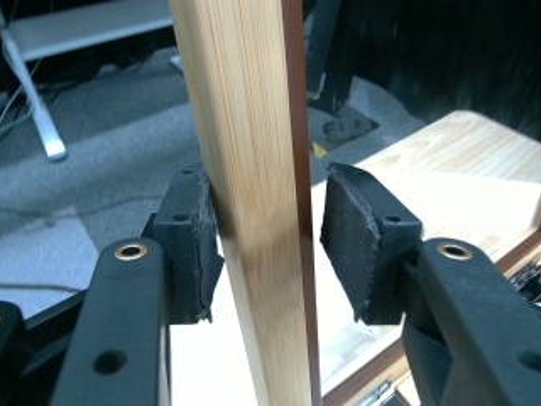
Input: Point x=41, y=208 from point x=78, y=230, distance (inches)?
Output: 7.5
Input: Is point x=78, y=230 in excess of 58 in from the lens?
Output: no
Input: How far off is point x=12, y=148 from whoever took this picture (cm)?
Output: 141.5
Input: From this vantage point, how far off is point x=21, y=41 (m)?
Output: 1.393
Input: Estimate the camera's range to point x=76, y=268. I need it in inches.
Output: 41.5
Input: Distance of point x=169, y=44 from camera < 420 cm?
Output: yes
